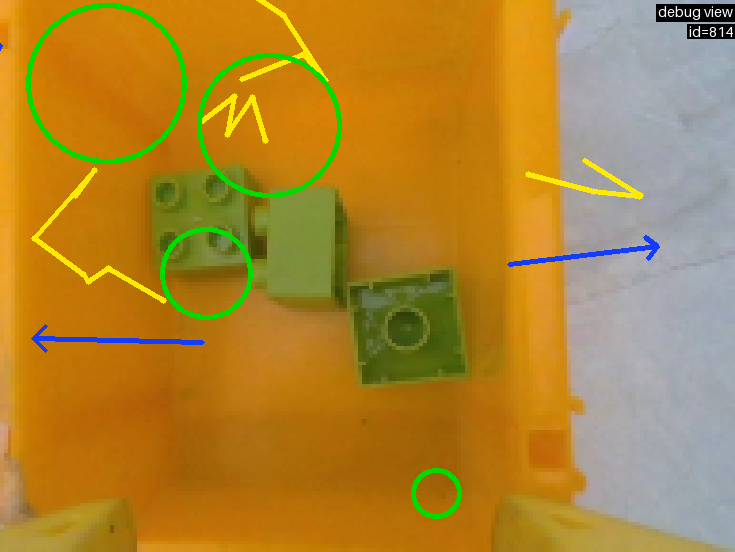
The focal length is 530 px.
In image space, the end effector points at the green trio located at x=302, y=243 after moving up.
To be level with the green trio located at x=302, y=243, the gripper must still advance 8 centimeters.
